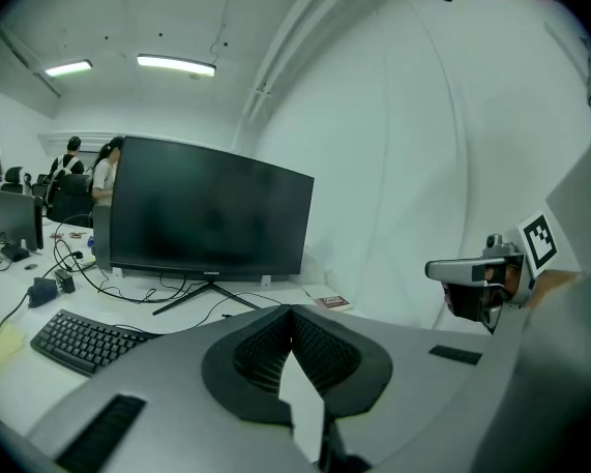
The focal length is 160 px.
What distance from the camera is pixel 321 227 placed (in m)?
0.891

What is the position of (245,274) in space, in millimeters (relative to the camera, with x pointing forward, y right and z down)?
(474, -157, 123)

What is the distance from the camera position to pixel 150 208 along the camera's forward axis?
0.309 metres

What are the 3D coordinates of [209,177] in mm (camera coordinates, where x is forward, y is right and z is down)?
(373, -233, -160)

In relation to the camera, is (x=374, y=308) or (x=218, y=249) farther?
(x=374, y=308)

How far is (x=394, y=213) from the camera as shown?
20.46 inches

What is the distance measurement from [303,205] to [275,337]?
48.2 cm

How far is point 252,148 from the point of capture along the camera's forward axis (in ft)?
9.810

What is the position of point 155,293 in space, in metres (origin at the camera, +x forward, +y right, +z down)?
(0.381, -0.445, 0.189)

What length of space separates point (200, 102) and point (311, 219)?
10.989 feet

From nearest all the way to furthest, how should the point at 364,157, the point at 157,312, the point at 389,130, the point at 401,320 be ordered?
the point at 157,312 → the point at 401,320 → the point at 389,130 → the point at 364,157

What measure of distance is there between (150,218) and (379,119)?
956 mm

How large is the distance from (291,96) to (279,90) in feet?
2.177

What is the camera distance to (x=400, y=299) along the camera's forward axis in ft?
1.512

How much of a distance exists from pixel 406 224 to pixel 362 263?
0.231 m

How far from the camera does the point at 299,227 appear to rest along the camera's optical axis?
0.540 metres

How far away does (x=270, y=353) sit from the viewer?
0.077 metres

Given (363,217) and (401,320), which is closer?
(401,320)

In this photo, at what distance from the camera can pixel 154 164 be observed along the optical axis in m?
0.293

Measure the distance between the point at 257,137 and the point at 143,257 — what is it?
3452 mm

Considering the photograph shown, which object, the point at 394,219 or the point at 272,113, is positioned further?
the point at 272,113

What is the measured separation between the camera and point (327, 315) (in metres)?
0.089

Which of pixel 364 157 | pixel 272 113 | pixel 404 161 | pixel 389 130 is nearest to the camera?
pixel 404 161
